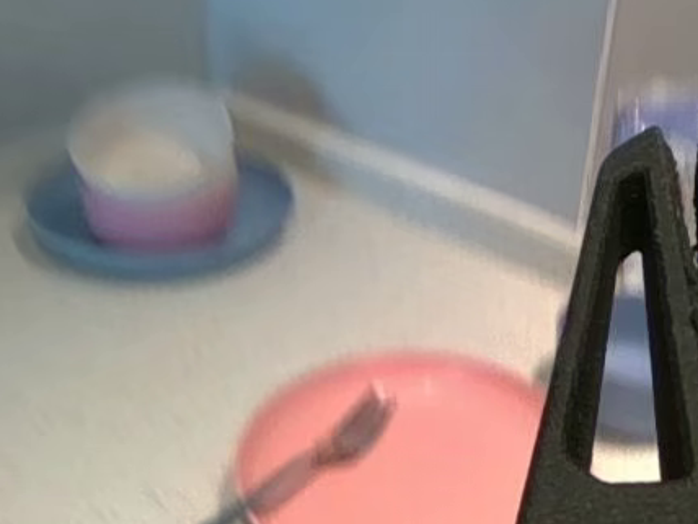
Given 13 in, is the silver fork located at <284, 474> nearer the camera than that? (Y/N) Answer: N.
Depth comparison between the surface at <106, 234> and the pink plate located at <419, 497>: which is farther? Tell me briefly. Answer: The surface at <106, 234>, I'd say.
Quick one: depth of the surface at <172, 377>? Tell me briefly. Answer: Its depth is about 29.2 in.
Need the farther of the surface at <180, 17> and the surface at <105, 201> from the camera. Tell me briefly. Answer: The surface at <180, 17> is the farther one.
